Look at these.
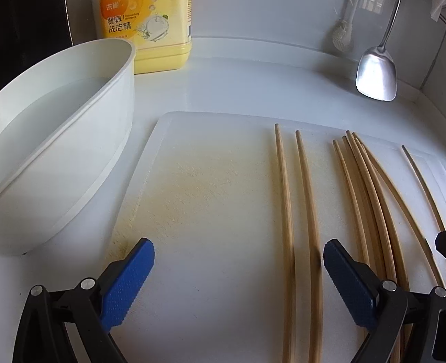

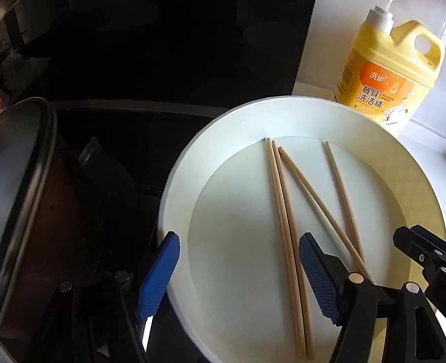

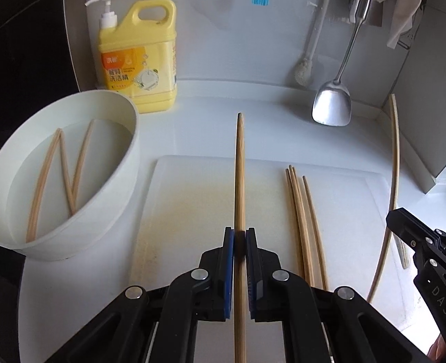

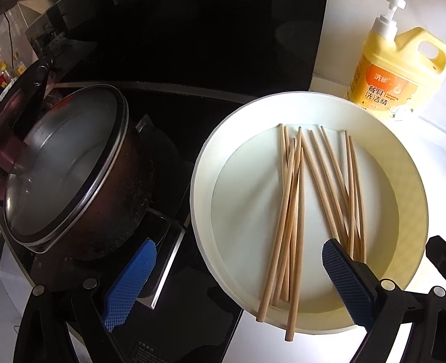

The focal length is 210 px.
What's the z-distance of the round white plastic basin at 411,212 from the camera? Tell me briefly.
Depth: 190 mm.
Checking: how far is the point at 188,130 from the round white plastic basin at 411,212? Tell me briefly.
roughly 361 mm
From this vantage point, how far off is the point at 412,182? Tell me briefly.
193 mm.
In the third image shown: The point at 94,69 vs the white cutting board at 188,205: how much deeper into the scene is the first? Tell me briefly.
Around 112 mm deeper.
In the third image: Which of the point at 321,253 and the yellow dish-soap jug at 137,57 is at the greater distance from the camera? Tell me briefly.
The yellow dish-soap jug at 137,57 lies farther out.
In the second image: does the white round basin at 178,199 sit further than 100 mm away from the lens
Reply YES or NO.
YES
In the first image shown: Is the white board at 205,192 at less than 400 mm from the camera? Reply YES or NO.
YES
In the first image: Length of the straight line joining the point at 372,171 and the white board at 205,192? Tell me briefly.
Around 143 mm, point to point.
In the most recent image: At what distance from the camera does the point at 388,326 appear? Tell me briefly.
I'd estimate 38 mm.
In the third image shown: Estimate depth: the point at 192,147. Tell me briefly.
Roughly 326 mm from the viewpoint.
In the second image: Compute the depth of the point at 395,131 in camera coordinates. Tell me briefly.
The depth is 243 mm.
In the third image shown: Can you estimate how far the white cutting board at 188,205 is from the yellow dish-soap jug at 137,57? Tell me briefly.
Straight line: 255 mm.
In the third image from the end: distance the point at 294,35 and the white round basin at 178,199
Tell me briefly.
It comes to 211 mm.
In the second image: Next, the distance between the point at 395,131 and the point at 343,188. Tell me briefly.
Roughly 165 mm.
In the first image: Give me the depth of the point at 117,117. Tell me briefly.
I'd say 138 mm.
